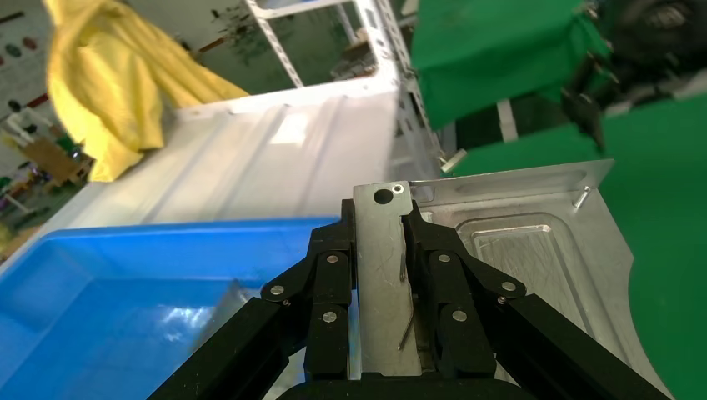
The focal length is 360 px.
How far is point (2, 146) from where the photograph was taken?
12.979ft

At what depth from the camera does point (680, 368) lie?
1.347ft

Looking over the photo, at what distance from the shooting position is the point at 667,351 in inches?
16.70

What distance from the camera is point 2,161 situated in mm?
3972

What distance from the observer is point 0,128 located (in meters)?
3.917

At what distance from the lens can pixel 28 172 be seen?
4.159 metres

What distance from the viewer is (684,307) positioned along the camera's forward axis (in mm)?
448

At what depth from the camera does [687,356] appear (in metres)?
0.415
